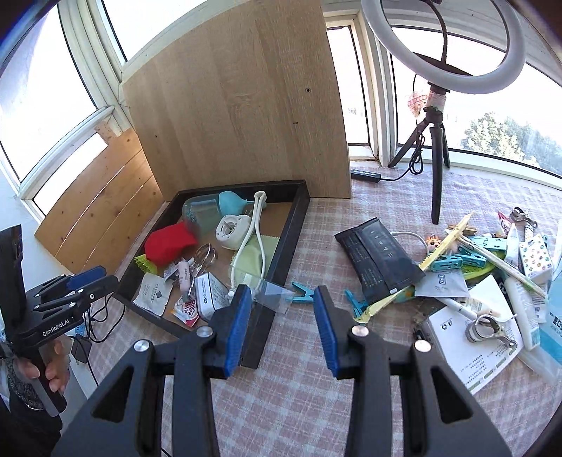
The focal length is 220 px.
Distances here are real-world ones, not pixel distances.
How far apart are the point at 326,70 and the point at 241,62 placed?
0.151 metres

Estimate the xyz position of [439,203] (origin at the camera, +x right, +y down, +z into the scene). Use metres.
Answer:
(0.264, -0.051, 0.288)

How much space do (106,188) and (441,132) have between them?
79.1cm

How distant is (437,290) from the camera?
0.662ft

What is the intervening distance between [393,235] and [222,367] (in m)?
0.324

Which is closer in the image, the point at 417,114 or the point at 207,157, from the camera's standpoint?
the point at 417,114

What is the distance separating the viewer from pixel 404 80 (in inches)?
11.87

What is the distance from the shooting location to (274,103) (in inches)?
12.82

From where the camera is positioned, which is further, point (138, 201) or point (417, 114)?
point (138, 201)

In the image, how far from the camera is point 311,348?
24.8cm

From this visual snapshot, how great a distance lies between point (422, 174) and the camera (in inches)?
14.98

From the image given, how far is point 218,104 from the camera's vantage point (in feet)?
1.175

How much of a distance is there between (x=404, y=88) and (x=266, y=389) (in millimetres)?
575

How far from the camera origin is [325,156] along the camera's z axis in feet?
1.178

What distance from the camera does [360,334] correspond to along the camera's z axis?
0.074 metres

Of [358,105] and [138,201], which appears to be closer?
[358,105]

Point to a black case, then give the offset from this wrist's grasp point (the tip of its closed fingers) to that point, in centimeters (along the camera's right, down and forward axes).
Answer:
(380,254), offset (13.1, -0.9, 13.8)

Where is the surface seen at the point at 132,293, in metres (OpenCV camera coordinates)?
(-0.338, 0.134, 0.392)
